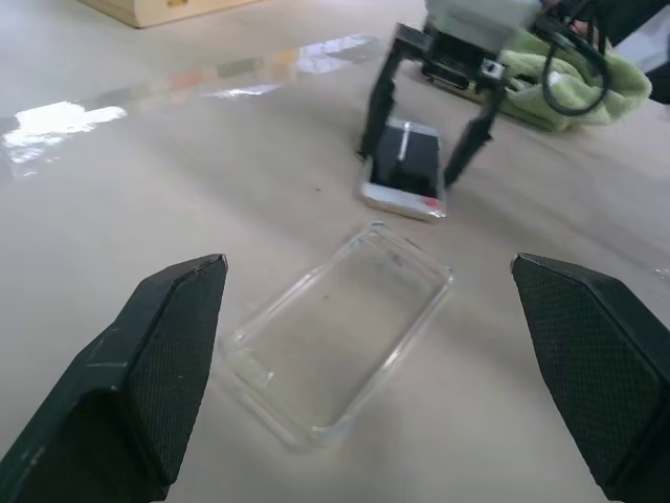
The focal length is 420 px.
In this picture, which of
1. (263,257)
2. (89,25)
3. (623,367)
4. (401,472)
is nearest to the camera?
(623,367)

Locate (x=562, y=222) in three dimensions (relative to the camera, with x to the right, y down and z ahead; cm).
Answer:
(16.2, -2.1, 29.4)

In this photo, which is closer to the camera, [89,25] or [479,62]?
[479,62]

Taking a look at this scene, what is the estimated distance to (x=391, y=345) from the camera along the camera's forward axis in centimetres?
19.0

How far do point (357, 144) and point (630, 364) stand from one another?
270 millimetres

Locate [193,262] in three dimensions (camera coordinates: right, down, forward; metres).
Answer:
(-0.032, 0.002, 0.091)

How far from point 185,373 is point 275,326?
112mm

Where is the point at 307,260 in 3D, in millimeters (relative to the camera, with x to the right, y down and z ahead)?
(-15, 4, 218)

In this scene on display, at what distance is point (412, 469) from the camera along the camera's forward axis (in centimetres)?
14.9

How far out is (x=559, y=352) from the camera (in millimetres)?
80

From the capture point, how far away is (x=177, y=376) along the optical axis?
70mm

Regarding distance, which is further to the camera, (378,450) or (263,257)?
(263,257)

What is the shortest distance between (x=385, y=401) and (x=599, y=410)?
0.358 feet

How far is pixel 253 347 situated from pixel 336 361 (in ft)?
0.118

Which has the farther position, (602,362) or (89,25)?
(89,25)

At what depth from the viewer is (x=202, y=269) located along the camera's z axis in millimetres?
86

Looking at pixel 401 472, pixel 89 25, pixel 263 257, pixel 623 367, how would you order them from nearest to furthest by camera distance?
1. pixel 623 367
2. pixel 401 472
3. pixel 263 257
4. pixel 89 25

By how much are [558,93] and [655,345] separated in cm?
36.2

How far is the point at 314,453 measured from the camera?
14.8 cm

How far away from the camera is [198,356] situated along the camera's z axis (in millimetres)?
81

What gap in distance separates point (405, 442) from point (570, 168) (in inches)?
12.25

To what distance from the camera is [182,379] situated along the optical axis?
73 mm

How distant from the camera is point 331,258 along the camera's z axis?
0.731 feet
